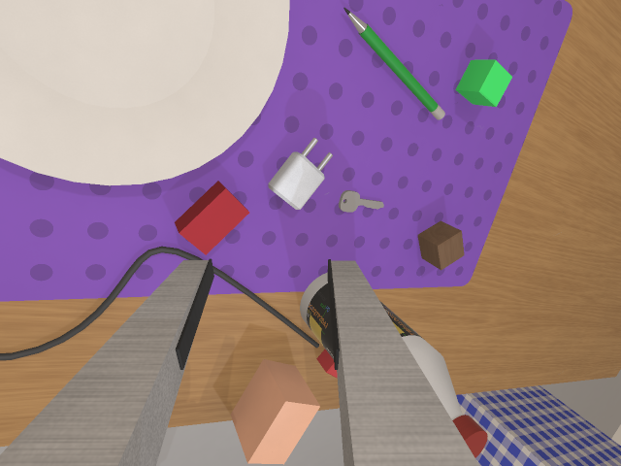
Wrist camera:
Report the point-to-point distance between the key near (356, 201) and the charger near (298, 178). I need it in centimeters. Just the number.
7.5
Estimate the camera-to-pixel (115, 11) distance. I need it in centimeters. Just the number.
22.0
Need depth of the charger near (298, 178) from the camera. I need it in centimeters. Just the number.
29.7
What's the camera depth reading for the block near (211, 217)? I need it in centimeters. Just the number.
27.3
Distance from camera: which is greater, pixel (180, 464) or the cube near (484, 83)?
pixel (180, 464)
